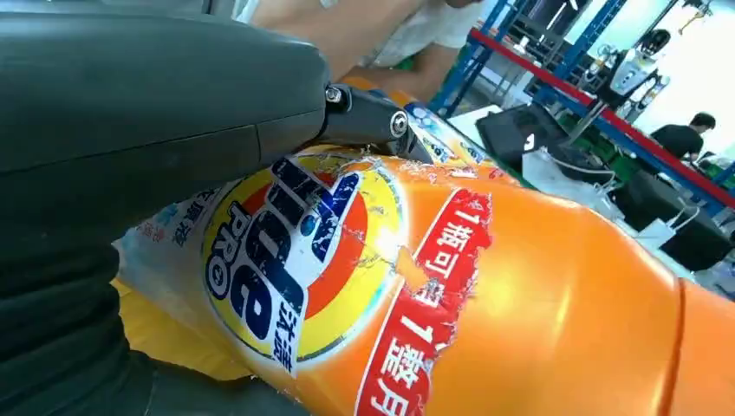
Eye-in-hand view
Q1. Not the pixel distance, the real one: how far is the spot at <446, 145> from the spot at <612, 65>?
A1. 398.2 centimeters.

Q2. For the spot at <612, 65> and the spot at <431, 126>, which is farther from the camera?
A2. The spot at <612, 65>.

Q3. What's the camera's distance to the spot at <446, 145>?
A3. 45.3 centimeters.

